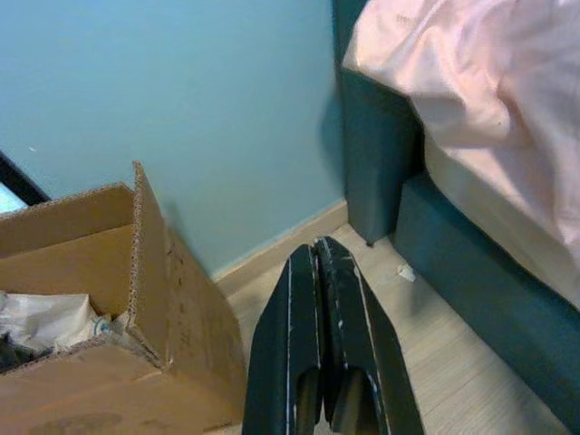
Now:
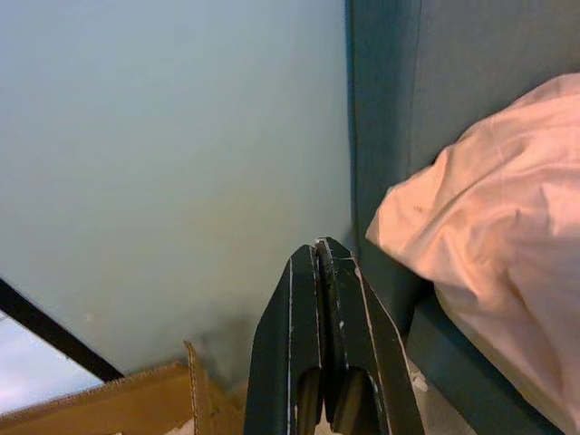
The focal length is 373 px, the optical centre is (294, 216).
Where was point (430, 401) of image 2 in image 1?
[417, 293]
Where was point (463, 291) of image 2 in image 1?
[449, 103]
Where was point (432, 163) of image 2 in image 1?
out of view
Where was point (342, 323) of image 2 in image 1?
on the gripper
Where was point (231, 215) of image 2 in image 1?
[190, 38]
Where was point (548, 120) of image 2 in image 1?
out of view
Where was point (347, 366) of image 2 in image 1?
on the gripper
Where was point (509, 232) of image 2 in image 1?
[507, 22]
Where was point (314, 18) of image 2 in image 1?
out of view
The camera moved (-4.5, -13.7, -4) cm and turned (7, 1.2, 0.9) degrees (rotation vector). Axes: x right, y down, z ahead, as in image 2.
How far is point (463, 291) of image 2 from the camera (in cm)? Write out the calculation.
Match in image 1: (449, 103)
Lens distortion: small
Corrected for the turn = (449, 103) rotated by (-7, -1.2, -0.9) degrees = (434, 150)
Parallax in y = 150 − 291 = -141 px
Pixels from centre = 150 − 216 = -66 px
Depth = (focal length × move down − pixels from centre × move ahead) ÷ parallax = (373 × (-13.7) − (-66) × (-4)) ÷ (-141) = (-5110.1 − 264) ÷ (-141) = -5374.1 ÷ (-141) = 38.1 cm
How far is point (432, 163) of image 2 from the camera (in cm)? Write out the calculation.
Match in image 1: out of view, so can't triangulate
Depth by eye ≈ 43.1 cm
